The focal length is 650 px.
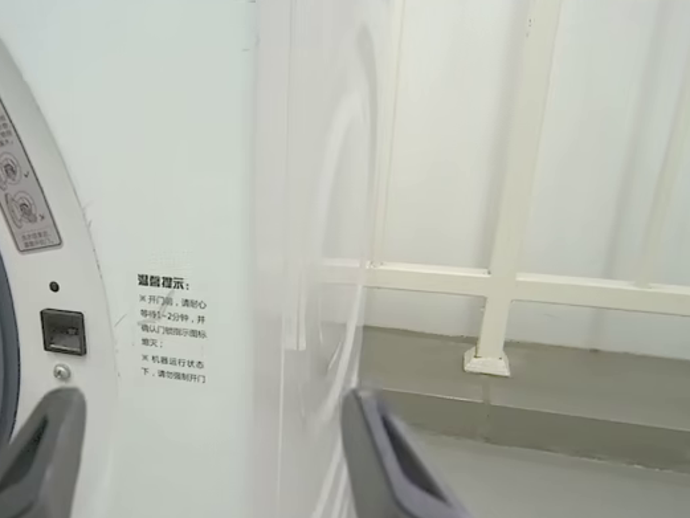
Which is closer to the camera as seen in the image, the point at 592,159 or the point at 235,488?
the point at 235,488

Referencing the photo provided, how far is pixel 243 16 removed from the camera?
21.6 centimetres

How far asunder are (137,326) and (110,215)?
47 millimetres

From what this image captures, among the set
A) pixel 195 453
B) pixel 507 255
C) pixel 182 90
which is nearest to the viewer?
pixel 182 90

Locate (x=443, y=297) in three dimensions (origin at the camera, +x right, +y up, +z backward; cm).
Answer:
(16.4, -6.9, -120.1)

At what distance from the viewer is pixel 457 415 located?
43.61 inches

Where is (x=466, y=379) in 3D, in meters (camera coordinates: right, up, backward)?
(0.195, -0.202, -1.139)

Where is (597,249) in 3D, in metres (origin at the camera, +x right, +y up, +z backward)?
(0.397, 0.012, -1.168)

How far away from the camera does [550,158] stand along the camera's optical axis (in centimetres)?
113.0

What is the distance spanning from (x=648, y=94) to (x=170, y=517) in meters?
1.024

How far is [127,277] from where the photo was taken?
0.815 feet

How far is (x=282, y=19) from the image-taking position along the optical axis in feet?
0.779

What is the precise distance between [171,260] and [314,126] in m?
0.107

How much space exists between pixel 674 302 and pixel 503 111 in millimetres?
387

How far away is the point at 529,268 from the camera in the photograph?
3.885ft

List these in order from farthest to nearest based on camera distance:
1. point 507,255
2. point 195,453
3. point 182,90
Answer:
point 507,255 → point 195,453 → point 182,90

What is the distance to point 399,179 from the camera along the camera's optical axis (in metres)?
1.143

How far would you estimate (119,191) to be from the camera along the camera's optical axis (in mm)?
238

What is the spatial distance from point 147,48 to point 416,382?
3.119ft

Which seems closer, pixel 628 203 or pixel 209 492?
pixel 209 492

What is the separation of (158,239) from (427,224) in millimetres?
942

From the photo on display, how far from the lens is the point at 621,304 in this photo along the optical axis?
1117mm

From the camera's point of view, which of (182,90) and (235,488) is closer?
(182,90)
